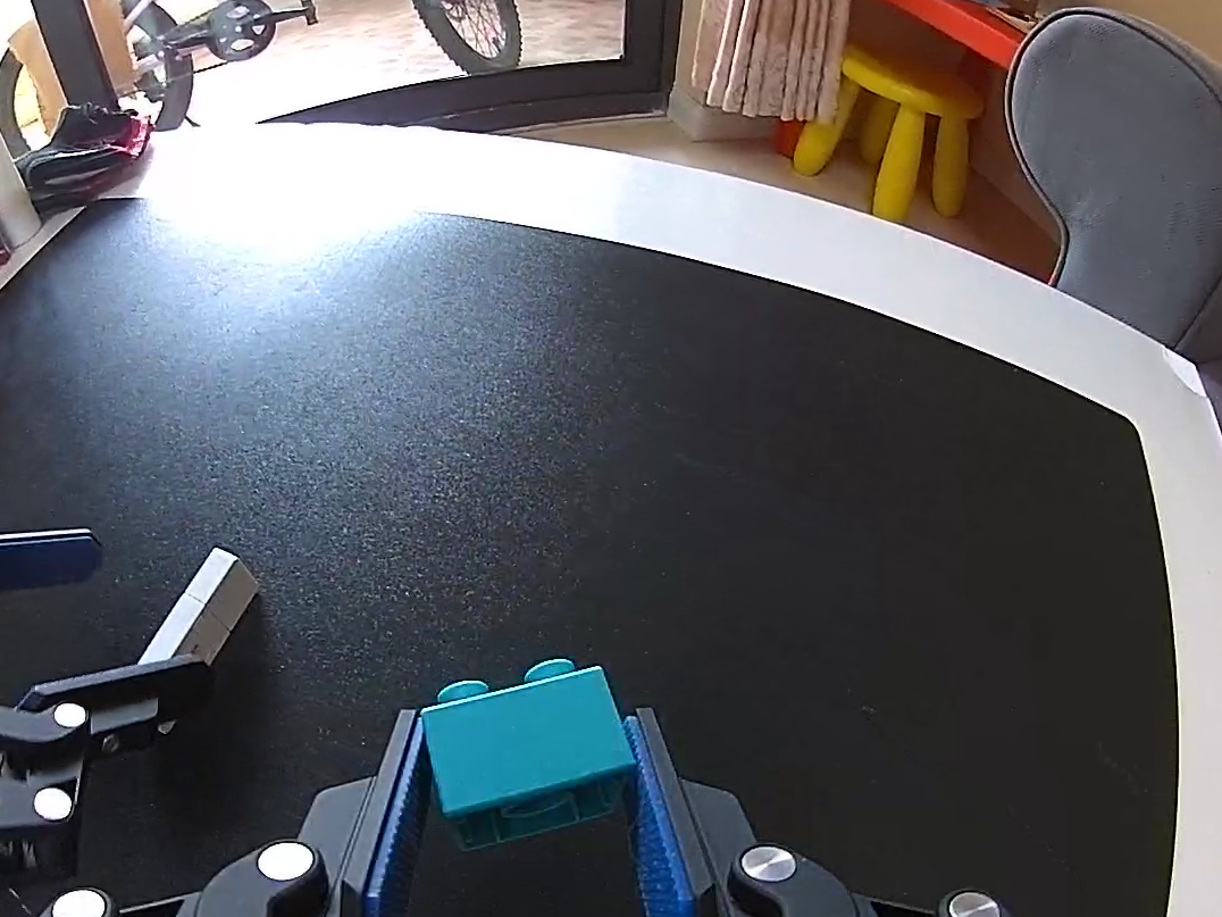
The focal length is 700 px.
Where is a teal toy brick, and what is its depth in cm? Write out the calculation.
Pixel: (524, 759)
Edge pixels: (432, 774), (621, 727)
Size in the image = sqrt((621 - 432)**2 + (774 - 727)**2) = 195 px
Physical size ~ 3.1 cm
Depth = focal length * physical size / size in the image = 700 * 3.1 / 195 = 11.1 cm
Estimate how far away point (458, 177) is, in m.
0.337
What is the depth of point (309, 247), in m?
0.311
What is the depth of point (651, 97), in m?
1.213
